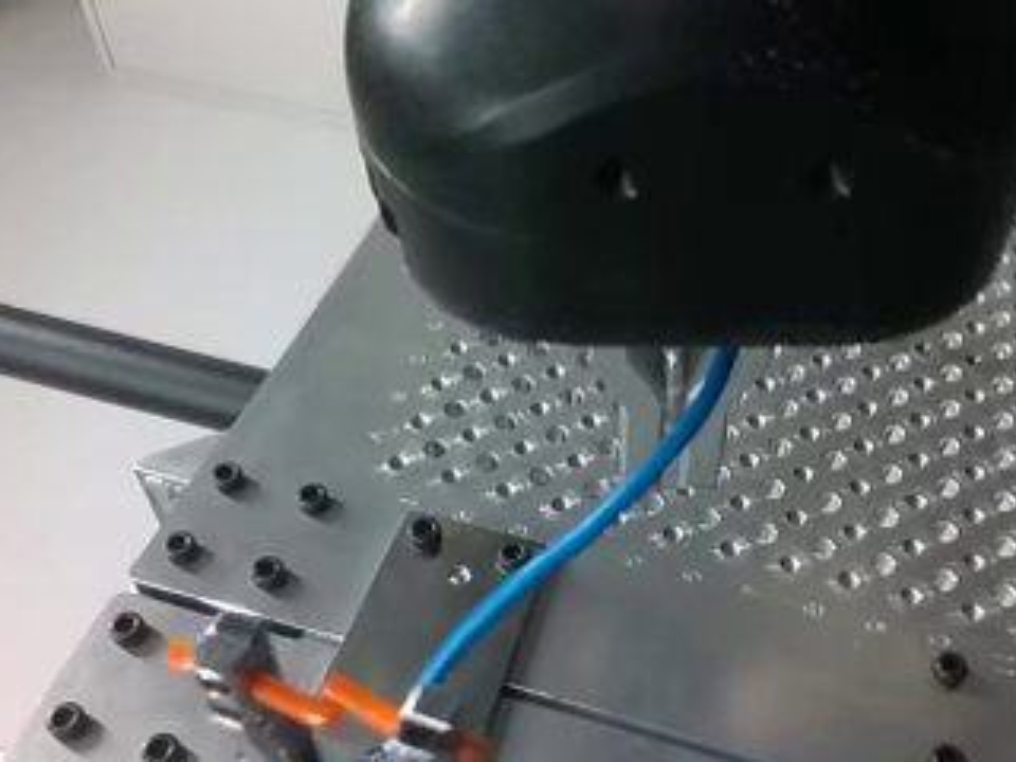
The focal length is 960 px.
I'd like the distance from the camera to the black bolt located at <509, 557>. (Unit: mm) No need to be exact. Roughly 311 mm.
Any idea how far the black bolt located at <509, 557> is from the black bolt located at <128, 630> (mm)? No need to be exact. Roughly 115 mm.
